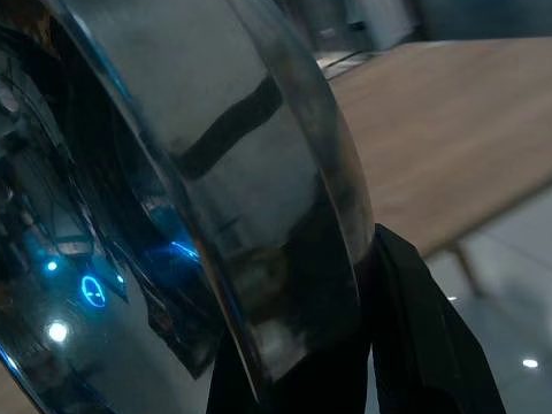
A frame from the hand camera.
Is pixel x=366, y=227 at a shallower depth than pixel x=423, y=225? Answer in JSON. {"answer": true}
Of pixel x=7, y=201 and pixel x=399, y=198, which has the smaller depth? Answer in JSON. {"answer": "pixel x=7, y=201"}
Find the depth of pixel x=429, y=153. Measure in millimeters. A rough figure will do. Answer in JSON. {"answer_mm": 446}
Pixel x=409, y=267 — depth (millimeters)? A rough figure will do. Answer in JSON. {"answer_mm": 80}
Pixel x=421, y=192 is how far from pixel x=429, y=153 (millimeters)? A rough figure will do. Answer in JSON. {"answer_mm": 74}
